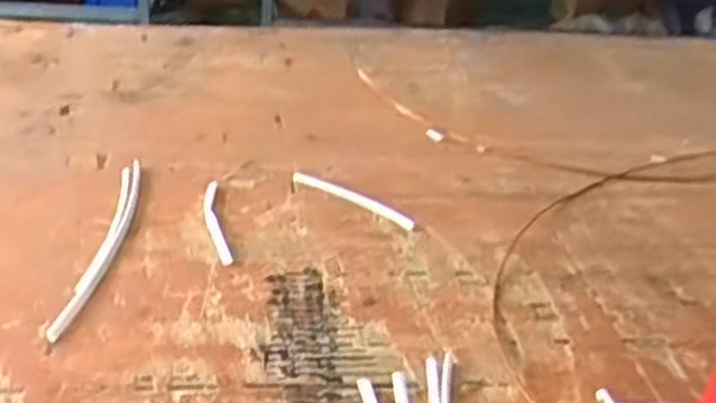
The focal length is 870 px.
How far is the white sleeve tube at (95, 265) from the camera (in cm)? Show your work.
Opposite edges: (140, 164), (54, 344)
Physical span: about 20.8 cm
Apparent span = sqrt((140 - 54)^2 + (344 - 164)^2) = 199 px
Depth = focal length * physical span / apparent span = 870 * 20.8 / 199 = 90.9 cm
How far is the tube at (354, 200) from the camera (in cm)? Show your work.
Opposite edges: (292, 174), (416, 225)
Physical span: about 15.6 cm
Apparent span = sqrt((416 - 292)^2 + (225 - 174)^2) = 134 px
Depth = focal length * physical span / apparent span = 870 * 15.6 / 134 = 101.3 cm
